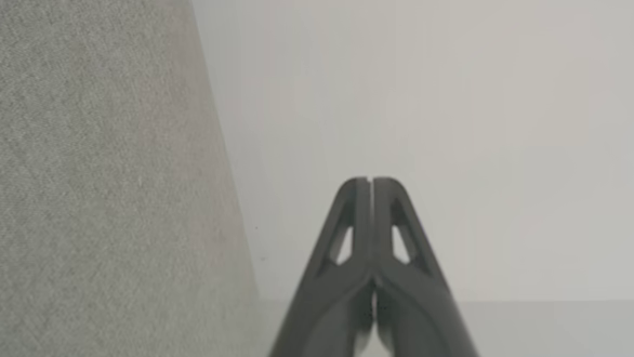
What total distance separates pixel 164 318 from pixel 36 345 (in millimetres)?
115

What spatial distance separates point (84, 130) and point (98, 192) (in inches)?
1.21

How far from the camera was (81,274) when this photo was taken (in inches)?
9.79

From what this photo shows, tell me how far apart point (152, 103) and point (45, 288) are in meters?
0.118

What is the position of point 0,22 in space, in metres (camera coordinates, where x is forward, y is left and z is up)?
(0.192, 0.111, 0.055)

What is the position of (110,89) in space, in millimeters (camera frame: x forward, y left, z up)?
(263, 98, 43)

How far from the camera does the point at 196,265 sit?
1.257 feet

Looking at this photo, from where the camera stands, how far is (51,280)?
22.9 cm

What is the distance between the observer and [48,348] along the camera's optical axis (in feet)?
0.758

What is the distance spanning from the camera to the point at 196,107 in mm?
391

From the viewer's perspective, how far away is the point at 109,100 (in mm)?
264

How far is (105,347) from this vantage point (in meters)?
0.273

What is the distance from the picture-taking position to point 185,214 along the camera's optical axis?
1.191 ft

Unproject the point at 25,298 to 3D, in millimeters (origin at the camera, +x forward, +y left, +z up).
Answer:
(216, 107, -43)

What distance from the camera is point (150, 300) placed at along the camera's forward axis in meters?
0.317
